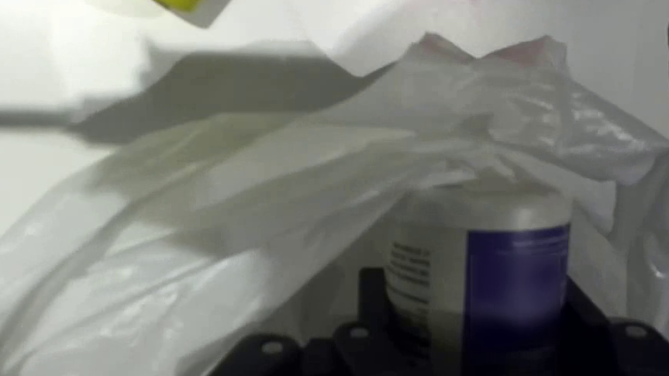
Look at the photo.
Measured from the camera, pixel column 653, row 332 is 121 mm away.
The 3D distance between pixel column 198, row 83 and pixel column 653, row 332 comes to 143 mm.
In camera coordinates, pixel column 597, row 313 has a depth of 133 mm.
